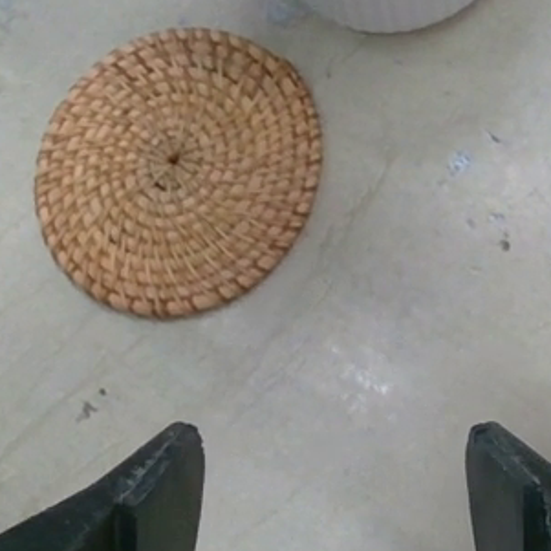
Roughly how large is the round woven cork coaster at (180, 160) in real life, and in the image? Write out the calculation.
True size: about 10.5 cm
Edge pixels: (110, 306), (243, 41)
Apparent size = sqrt((243 - 110)^2 + (306 - 41)^2) = 297 px
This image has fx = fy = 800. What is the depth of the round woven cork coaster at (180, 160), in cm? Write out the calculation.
Distance = focal length * true size / apparent size = 800 * 10.5 / 297 = 28.3 cm
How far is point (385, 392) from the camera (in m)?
0.256
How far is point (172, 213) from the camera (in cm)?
27.6
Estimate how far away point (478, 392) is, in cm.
25.0
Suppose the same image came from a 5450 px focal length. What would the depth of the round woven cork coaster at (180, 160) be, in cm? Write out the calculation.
Distance = focal length * true size / apparent size = 5450 * 10.5 / 297 = 192.7 cm
